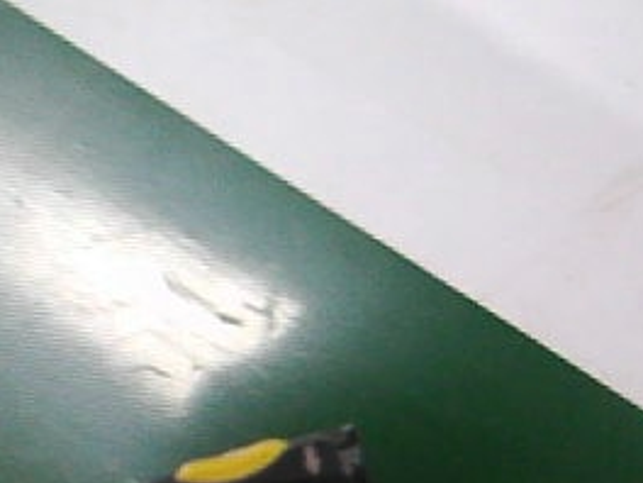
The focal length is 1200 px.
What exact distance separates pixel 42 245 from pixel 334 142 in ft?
0.330

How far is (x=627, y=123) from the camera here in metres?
0.322

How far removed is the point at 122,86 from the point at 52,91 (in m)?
0.015

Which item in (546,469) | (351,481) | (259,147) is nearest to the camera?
(351,481)

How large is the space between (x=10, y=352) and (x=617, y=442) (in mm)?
122

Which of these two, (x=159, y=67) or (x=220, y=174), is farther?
(x=159, y=67)

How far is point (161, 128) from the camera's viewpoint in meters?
0.245

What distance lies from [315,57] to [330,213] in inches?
3.49

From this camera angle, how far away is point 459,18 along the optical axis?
0.325 meters

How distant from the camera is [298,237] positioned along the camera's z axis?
0.242 meters

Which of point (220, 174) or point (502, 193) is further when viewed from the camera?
point (502, 193)

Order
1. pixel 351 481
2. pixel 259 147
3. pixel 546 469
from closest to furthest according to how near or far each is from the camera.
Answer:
1. pixel 351 481
2. pixel 546 469
3. pixel 259 147

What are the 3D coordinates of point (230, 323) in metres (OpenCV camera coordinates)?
(-0.018, 0.016, 0.240)

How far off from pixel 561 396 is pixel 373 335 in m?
0.039

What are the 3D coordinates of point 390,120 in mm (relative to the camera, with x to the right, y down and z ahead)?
(18, -32, 319)

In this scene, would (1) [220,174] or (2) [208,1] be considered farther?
(2) [208,1]

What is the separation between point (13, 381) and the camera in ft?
0.779

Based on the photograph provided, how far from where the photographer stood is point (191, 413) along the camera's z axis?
23.7cm

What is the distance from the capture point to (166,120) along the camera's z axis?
24.5cm

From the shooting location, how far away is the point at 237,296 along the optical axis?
24.1 cm

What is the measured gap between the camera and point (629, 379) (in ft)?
1.023

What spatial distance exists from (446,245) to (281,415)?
9.3cm

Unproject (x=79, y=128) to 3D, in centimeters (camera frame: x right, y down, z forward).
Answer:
(-5.0, -2.3, 24.5)
